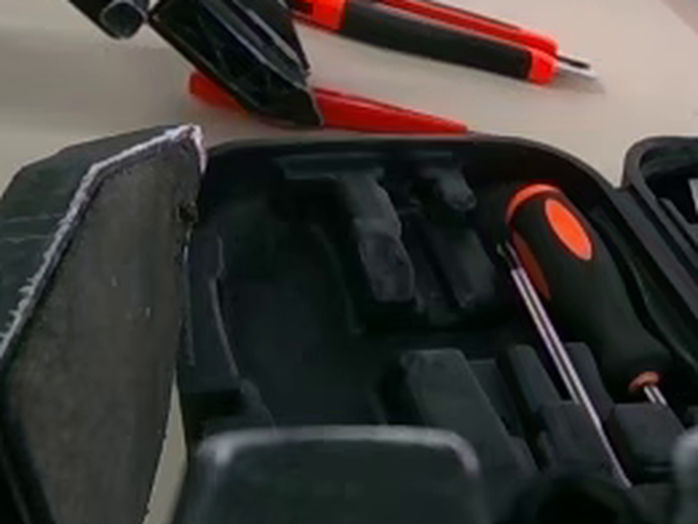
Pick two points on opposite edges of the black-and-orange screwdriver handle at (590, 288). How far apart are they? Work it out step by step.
Real span ≈ 2.4 cm
Opposite edges: (551, 312), (620, 271)
Span in pixels = √((620 − 551)² + (312 − 271)²) = 80 px
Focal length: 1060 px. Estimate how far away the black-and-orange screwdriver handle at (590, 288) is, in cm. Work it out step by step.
Distance = focal length × real span / span in pixels = 1060 × 2.4 / 80 = 31.8 cm
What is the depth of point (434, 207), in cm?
32.9
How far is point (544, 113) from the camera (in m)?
0.445
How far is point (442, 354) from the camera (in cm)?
26.7
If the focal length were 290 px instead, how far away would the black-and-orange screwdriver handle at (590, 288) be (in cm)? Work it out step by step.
Distance = focal length × real span / span in pixels = 290 × 2.4 / 80 = 8.7 cm
